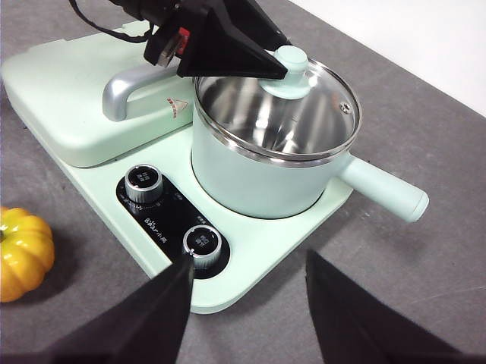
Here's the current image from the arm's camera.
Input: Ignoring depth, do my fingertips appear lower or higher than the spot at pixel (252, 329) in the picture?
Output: Higher.
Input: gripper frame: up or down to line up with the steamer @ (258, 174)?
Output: down
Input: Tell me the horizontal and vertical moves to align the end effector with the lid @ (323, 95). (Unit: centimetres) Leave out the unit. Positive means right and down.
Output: 7, -3
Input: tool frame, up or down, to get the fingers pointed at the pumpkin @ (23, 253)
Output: down
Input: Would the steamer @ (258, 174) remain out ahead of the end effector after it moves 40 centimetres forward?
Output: No.
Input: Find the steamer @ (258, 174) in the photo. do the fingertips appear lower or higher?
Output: Lower.
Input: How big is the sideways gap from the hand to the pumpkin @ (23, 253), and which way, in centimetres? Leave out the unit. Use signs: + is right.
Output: -19
